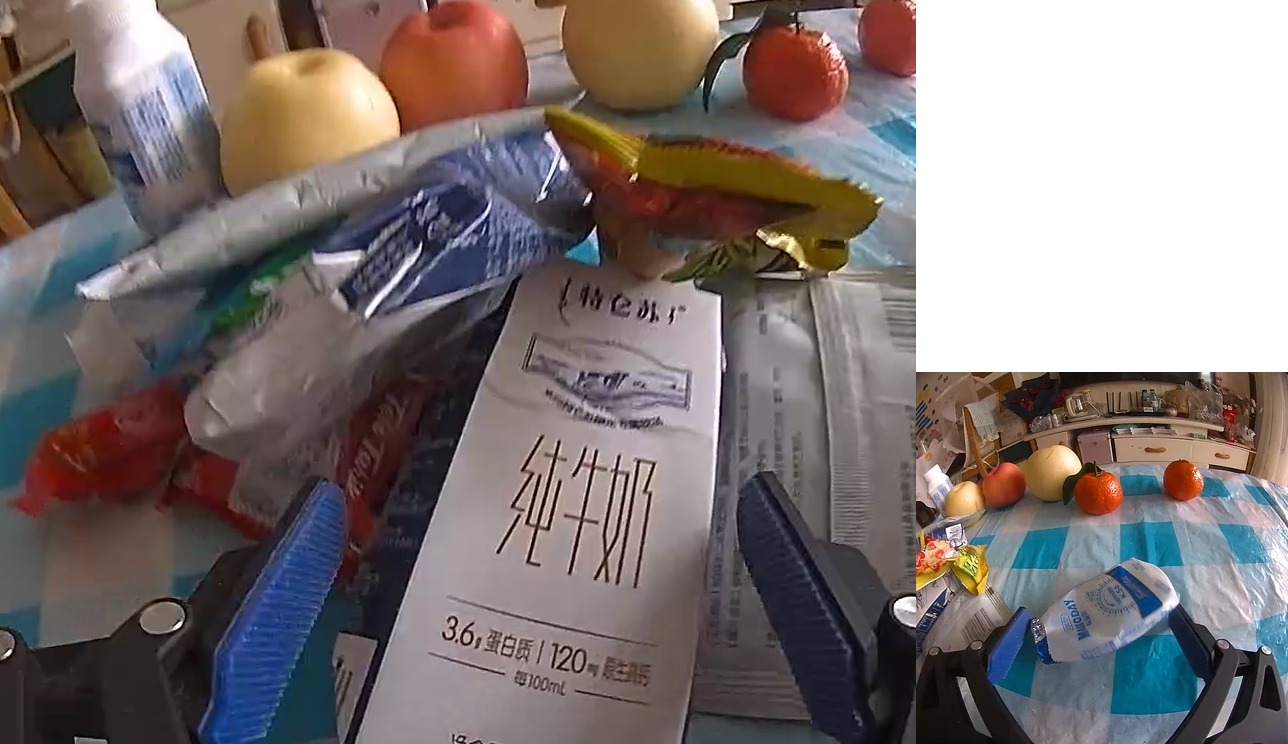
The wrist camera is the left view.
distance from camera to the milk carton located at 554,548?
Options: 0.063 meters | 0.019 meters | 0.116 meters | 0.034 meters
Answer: 0.116 meters
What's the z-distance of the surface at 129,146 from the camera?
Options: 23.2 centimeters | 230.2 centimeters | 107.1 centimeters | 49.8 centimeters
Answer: 23.2 centimeters
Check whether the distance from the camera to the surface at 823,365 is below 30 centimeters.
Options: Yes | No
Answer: Yes
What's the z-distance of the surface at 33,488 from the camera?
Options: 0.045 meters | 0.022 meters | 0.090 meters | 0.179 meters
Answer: 0.179 meters
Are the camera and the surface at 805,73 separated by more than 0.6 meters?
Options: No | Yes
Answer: No
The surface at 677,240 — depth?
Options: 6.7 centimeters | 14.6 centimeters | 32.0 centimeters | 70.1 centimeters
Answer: 14.6 centimeters
